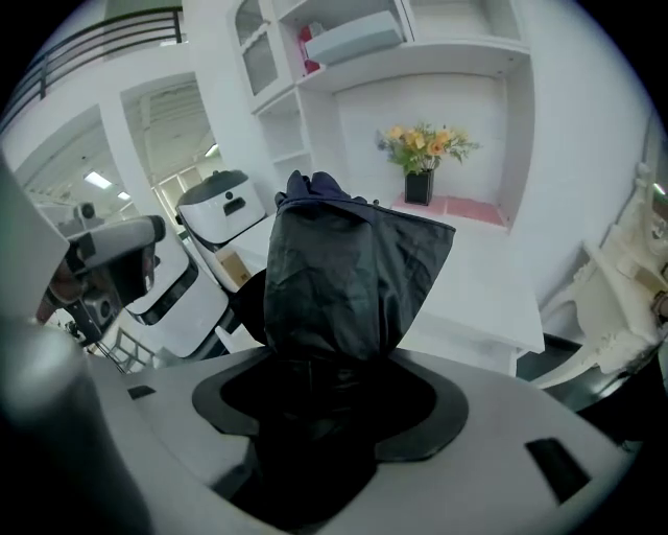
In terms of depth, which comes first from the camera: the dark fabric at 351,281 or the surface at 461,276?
dark fabric at 351,281
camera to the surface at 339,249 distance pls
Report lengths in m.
0.07
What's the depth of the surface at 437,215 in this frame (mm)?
442
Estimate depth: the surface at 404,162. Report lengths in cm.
40
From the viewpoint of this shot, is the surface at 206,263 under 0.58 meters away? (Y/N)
N.
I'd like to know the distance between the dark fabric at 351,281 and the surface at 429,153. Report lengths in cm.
44
